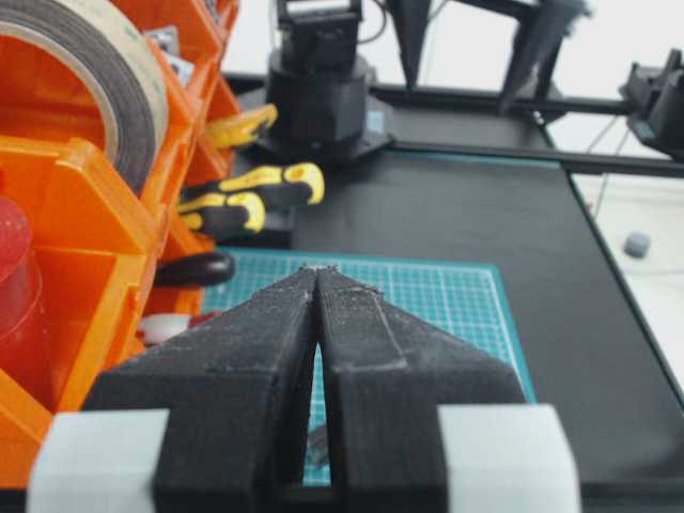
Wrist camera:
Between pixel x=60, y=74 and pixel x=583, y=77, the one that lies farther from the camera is pixel x=583, y=77.
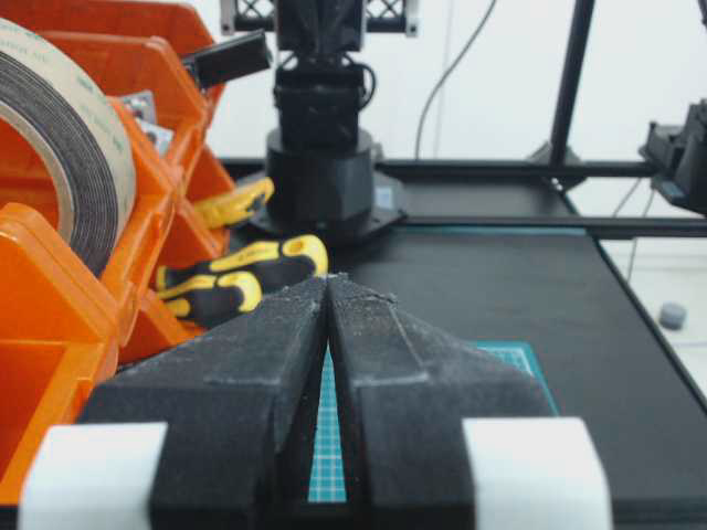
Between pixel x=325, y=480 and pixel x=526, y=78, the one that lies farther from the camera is pixel x=526, y=78.
